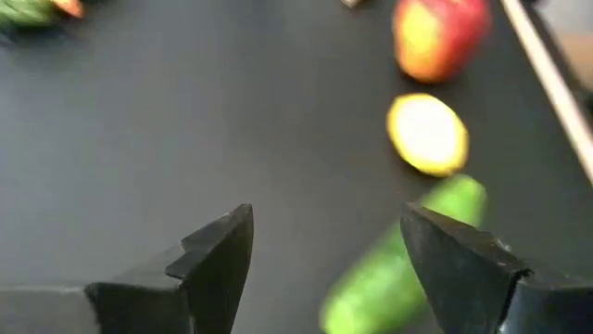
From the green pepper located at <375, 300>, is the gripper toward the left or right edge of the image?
left
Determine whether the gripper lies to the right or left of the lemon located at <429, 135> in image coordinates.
left
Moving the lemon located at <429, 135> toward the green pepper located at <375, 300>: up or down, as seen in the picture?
down
